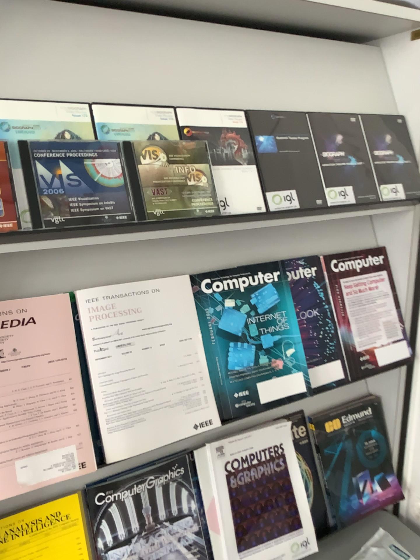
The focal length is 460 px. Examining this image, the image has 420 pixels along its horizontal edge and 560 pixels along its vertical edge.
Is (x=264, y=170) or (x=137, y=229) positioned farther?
(x=264, y=170)

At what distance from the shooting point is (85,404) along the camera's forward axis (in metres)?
0.74

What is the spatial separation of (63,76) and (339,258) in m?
0.67

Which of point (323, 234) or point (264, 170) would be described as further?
point (323, 234)

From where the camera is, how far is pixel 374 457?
3.75 feet

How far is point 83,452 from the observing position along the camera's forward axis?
2.31 feet

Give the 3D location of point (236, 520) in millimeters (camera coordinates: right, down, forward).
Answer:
(55, 504, 948)

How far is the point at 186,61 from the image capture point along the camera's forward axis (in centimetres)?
80

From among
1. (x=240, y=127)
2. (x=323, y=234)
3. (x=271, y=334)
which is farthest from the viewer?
(x=323, y=234)

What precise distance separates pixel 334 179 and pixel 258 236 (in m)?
0.19

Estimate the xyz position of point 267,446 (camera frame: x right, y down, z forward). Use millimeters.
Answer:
(126, 377, 1015)

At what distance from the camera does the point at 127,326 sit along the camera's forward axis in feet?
2.54

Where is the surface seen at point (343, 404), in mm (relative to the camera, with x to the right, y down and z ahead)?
(331, 323, 1146)

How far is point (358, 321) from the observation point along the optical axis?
40.4 inches

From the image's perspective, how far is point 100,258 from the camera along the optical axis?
0.81m

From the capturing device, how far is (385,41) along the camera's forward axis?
1.01 metres

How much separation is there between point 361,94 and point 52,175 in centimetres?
69

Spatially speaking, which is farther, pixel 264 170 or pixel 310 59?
pixel 310 59

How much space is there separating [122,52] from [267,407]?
0.68 m

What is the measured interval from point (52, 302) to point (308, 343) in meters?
0.51

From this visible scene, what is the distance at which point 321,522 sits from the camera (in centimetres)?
110

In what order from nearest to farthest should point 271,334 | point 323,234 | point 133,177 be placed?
point 133,177 < point 271,334 < point 323,234

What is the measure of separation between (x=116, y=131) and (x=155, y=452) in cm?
61
